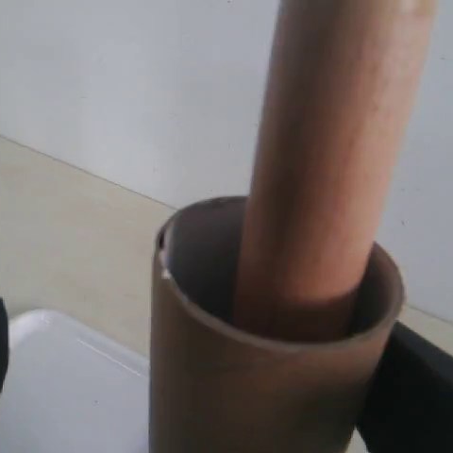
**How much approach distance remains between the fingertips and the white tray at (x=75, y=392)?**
approx. 20.2 centimeters

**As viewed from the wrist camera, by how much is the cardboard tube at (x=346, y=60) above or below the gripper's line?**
up by 6.8 centimeters

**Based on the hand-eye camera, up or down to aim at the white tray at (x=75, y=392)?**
down

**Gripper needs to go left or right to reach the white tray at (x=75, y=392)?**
left

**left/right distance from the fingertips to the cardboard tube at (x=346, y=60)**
right by 2.5 centimeters

